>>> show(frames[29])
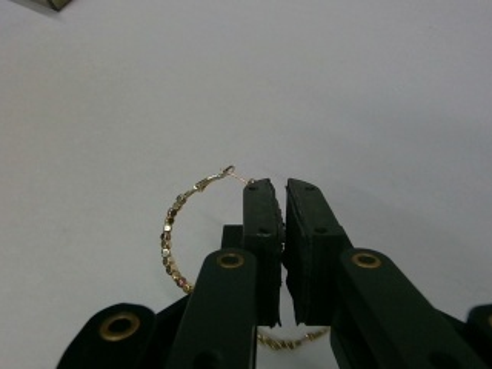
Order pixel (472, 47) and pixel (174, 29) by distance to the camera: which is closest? pixel (472, 47)
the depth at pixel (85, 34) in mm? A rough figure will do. 251
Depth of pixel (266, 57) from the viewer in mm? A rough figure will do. 211
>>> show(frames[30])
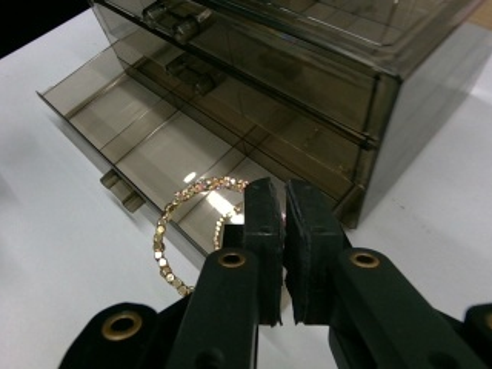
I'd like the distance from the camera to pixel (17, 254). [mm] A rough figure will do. 208
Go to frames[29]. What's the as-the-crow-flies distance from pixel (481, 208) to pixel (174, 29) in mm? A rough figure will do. 218
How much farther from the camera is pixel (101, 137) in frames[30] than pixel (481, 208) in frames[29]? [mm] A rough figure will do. 103
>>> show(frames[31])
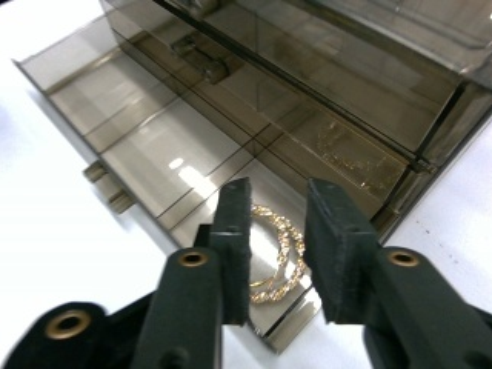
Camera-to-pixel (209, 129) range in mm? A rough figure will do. 209
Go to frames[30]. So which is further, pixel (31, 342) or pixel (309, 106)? pixel (31, 342)
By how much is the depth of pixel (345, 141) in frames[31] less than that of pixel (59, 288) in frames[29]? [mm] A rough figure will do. 30
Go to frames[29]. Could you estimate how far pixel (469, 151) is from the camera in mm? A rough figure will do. 162
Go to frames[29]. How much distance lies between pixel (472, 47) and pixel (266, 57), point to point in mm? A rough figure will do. 122
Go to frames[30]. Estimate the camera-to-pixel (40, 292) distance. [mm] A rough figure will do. 192
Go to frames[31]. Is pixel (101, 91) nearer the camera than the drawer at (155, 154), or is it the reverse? drawer at (155, 154)
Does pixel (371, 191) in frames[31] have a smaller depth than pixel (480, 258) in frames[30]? yes
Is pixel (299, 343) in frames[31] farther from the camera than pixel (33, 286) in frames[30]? no
